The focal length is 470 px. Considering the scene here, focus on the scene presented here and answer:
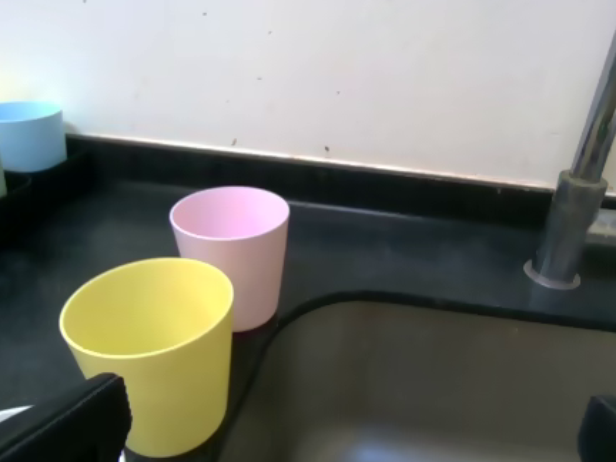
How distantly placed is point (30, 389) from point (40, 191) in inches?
8.98

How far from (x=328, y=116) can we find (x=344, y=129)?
0.065 feet

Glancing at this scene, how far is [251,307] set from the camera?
0.318 metres

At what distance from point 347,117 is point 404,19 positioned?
103 millimetres

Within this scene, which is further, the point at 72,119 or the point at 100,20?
the point at 72,119

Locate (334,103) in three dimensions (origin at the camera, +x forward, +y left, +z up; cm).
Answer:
(46.0, -2.7, 12.5)

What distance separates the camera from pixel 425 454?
0.275 m

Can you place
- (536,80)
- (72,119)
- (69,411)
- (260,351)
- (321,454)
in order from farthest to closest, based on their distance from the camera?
(72,119)
(536,80)
(260,351)
(321,454)
(69,411)

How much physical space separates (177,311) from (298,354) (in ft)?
0.324

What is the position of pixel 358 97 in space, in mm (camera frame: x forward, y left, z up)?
(452, -50, 129)

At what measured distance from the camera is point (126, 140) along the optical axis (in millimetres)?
520

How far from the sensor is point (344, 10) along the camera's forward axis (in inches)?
16.54

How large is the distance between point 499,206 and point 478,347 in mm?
170

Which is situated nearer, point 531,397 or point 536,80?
point 531,397

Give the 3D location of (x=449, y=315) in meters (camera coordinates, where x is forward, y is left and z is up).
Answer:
(0.356, -0.112, -0.067)

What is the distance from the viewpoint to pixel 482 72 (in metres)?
0.418

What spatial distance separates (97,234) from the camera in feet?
1.446

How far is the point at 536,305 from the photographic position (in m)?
0.354

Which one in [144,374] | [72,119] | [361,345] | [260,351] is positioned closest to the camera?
[144,374]

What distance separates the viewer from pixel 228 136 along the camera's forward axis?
1.641 ft

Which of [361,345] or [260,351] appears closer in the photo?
[260,351]

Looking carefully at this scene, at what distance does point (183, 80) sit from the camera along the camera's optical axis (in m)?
0.483
